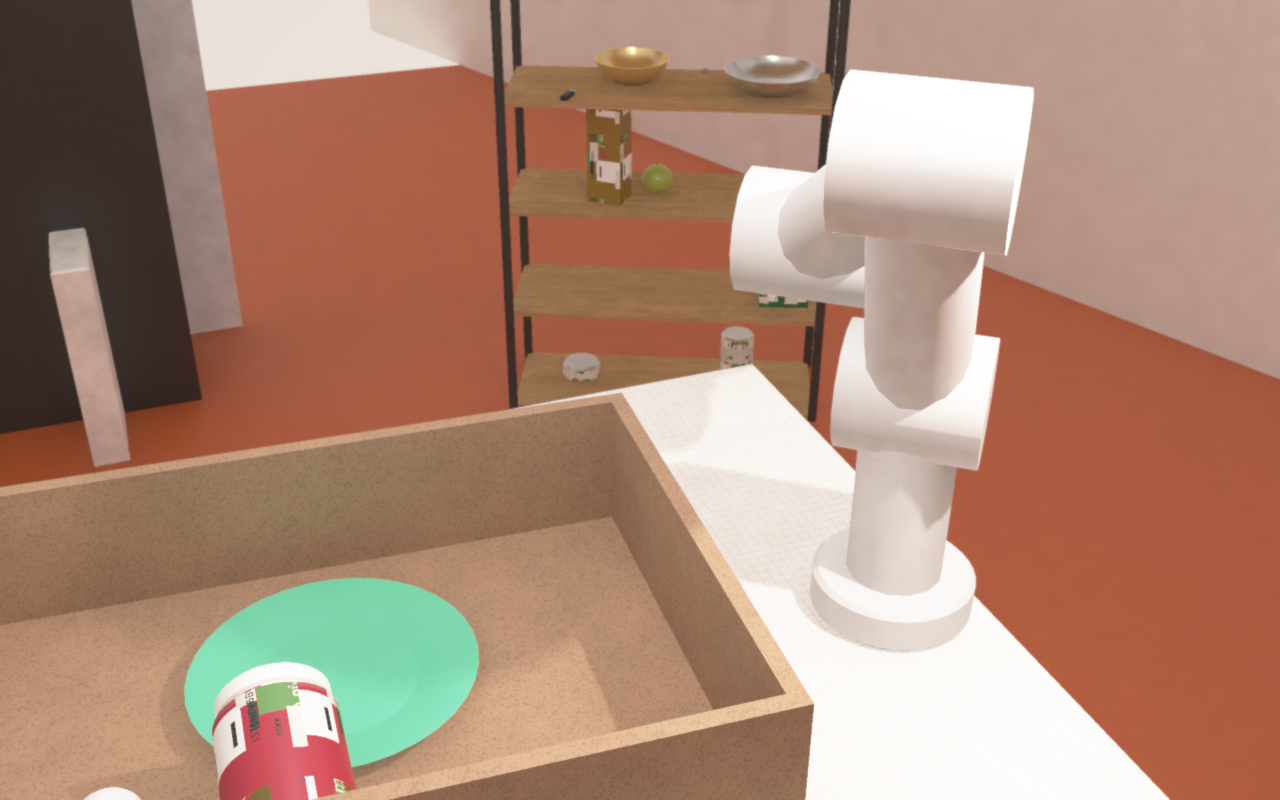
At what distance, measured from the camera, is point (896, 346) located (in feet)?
3.006

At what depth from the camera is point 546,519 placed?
118.7 centimetres

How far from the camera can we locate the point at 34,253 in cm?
276.8

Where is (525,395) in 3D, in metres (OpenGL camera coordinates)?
(-0.256, 0.010, -3.062)

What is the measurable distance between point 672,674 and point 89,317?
6.550 ft

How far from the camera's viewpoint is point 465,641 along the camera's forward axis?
1.037 metres

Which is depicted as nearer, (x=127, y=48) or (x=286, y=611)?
(x=286, y=611)

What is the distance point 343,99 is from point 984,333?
2632mm

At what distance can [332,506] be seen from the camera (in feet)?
3.657

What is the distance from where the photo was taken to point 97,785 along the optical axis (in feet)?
3.048

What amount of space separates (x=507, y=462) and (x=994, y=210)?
0.511m

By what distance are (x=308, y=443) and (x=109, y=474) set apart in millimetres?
150

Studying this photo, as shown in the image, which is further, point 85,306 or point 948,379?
point 85,306

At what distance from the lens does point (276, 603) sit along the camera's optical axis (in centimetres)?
107.5

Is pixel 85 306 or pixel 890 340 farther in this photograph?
pixel 85 306

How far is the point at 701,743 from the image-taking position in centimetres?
82.0

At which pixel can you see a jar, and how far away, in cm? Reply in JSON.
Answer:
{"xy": [280, 736], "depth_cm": 84.1}

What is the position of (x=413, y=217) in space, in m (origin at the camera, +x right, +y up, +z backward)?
(-0.658, 0.530, -3.975)
